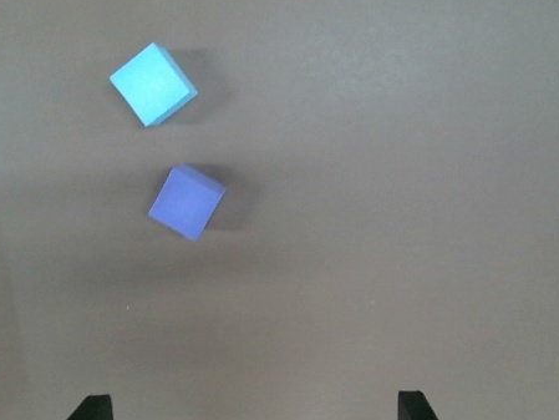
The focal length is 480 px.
> What's the range from the camera to point (214, 172)? Give it in m.
0.577
> Please report the distance between the lens and point (24, 379). Give it in m.
0.635
> which one is more distant point (519, 418) or point (552, 106)
point (519, 418)
> How far is point (323, 40) from where the picture was taken? Give it in m.
0.545
> depth from camera for point (394, 350)
Give it in m.
0.622
> Report the depth value at point (128, 262). Give it in m.
0.600
> From point (323, 40), how far is point (24, 379)? Give it in m.
0.576
